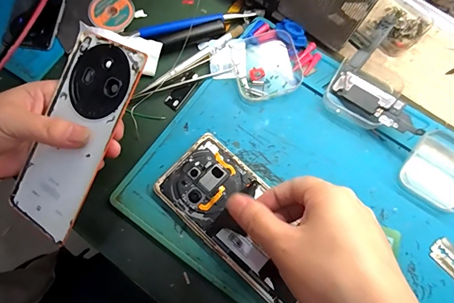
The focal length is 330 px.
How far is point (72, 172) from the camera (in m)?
0.26
